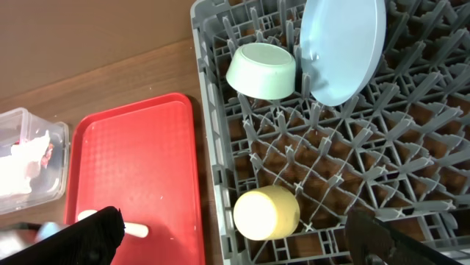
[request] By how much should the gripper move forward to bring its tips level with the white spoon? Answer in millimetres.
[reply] 255 millimeters
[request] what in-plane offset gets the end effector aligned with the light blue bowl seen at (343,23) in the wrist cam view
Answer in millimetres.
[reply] 153 millimeters to the right, then 72 millimeters up
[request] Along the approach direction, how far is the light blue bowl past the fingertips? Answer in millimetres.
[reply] 295 millimeters
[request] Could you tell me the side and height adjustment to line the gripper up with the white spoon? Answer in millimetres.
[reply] 182 millimeters to the left, then 278 millimeters down
